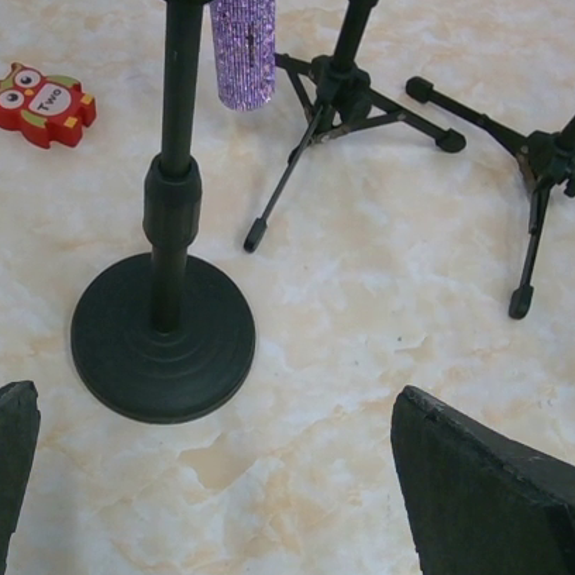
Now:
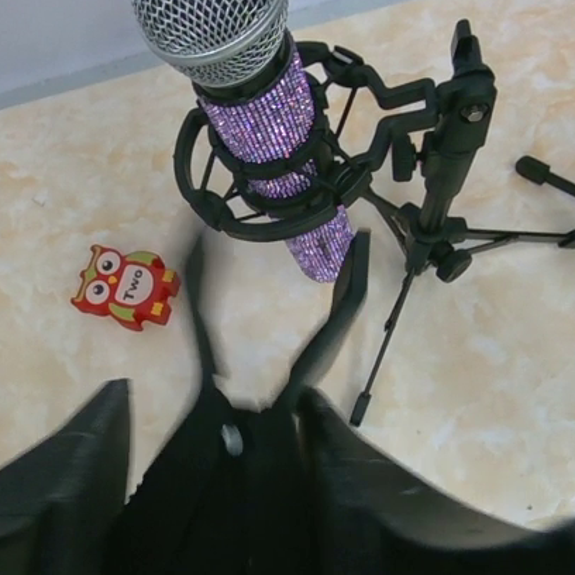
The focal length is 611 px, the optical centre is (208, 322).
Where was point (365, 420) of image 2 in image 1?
[258, 249]
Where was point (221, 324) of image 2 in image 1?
[131, 156]
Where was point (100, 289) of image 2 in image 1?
[15, 97]
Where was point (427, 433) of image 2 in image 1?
[314, 269]
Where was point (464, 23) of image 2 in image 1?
out of view
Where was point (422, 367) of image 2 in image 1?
[314, 217]
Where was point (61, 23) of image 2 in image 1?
out of view
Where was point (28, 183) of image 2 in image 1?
out of view
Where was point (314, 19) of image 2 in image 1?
out of view
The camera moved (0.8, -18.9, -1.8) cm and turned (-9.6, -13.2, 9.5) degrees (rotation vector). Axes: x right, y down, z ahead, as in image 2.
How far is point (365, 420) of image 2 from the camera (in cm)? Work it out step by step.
Match in image 1: (258, 249)
Lens distortion: small
Corrected for the turn = (258, 249) rotated by (9.6, 13.2, -9.5) degrees = (386, 116)
Shift in y = 116 - 420 = -304 px
Pixels from centre = 116 - 322 = -206 px
Depth = (focal length * move down - pixels from centre * move ahead) / shift = (611 * (-18.9) - (-206) * (-1.8)) / (-304) = (-11547.9 - 370.8) / (-304) = -11918.7 / (-304) = 39.2 cm
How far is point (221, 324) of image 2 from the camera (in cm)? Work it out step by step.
Match in image 1: (131, 156)
Lens distortion: small
Corrected for the turn = (131, 156) rotated by (9.6, 13.2, -9.5) degrees = (235, 46)
Shift in y = 46 - 324 = -278 px
Pixels from centre = 46 - 322 = -276 px
Depth = (focal length * move down - pixels from centre * move ahead) / shift = (611 * (-18.9) - (-276) * (-1.8)) / (-278) = (-11547.9 - 496.8) / (-278) = -12044.7 / (-278) = 43.3 cm
